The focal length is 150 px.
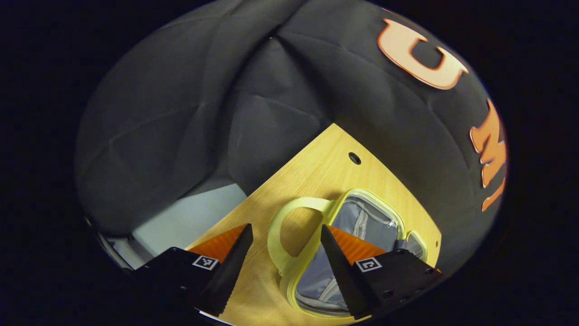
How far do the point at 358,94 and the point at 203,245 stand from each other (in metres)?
0.593

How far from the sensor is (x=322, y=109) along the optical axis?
0.561 meters

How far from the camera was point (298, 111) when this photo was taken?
1.950 feet

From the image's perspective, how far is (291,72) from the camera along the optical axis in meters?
0.470

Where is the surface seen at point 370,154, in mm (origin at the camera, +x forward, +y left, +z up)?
(552, -348, 59)

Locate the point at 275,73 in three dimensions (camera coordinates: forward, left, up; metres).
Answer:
(0.475, 0.056, 0.431)

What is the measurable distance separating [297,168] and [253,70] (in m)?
0.497

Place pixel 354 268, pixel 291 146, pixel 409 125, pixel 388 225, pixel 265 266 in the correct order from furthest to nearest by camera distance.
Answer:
pixel 291 146, pixel 409 125, pixel 388 225, pixel 265 266, pixel 354 268

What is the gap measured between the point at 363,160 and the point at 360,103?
246 millimetres

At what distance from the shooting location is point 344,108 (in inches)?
19.55

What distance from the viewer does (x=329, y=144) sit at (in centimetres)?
46.0

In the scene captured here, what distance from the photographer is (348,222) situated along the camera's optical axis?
0.256 meters

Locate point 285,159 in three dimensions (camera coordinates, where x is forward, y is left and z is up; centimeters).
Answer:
(74.0, 1.9, 3.9)

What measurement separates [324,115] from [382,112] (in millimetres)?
252

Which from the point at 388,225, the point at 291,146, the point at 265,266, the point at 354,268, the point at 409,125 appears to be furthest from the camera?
the point at 291,146

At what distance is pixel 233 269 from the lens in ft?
0.237

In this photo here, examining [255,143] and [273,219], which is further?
[255,143]

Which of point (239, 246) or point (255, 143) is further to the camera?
point (255, 143)

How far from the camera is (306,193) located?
291mm

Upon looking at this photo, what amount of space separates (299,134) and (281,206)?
1.623 ft

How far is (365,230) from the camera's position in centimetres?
25.4

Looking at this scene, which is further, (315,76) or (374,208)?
(315,76)

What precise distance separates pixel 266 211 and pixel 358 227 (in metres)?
0.195
